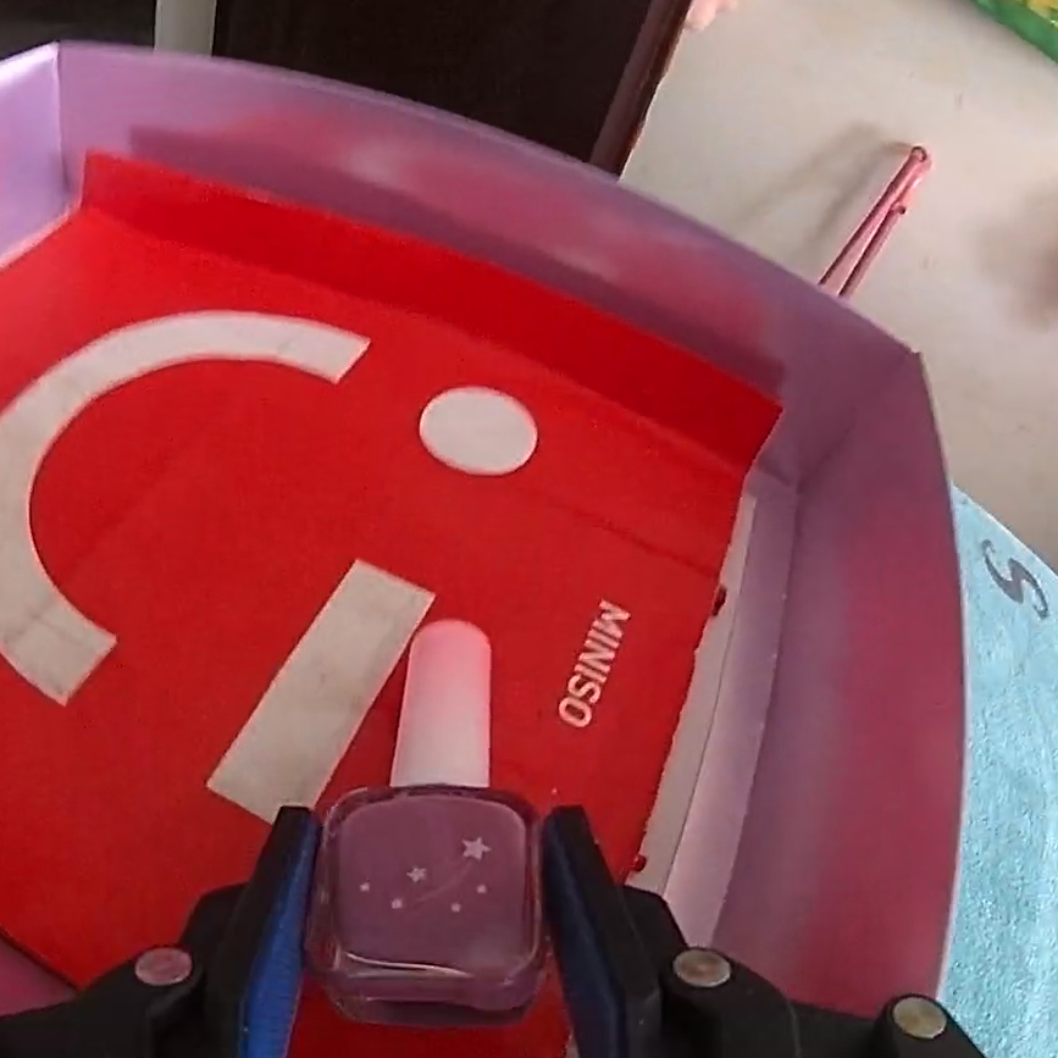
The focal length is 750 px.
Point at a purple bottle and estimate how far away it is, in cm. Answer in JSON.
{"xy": [422, 929], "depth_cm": 10.0}
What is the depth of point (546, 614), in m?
0.172
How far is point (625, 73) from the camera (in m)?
0.599
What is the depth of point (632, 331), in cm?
19.2
